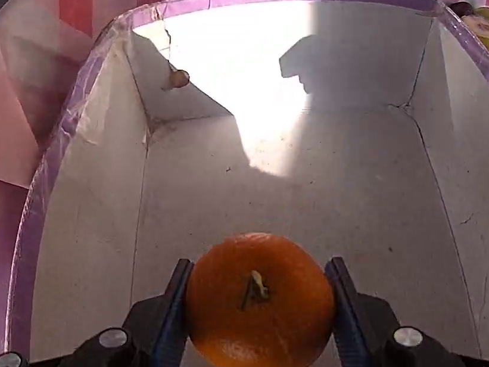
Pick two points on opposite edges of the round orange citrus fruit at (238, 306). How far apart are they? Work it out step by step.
Physical size ≈ 4.1 cm
Opposite edges: (184, 306), (334, 306)
Size in the image = 334 − 184 = 150 px
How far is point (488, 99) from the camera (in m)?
0.20
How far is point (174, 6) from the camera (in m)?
0.24
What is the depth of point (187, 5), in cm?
23.8
